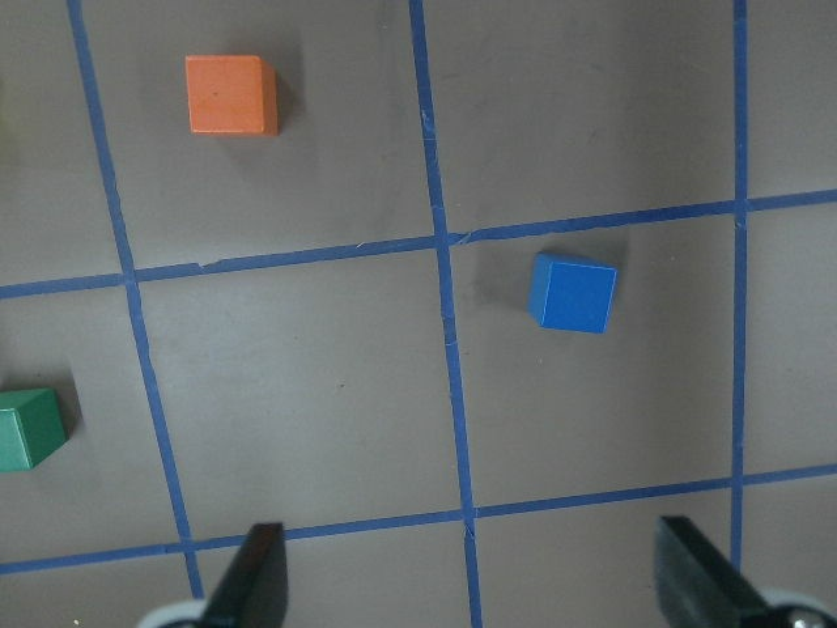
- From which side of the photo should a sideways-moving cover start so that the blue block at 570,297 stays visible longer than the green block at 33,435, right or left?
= left
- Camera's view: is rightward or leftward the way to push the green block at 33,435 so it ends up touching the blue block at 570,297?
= rightward
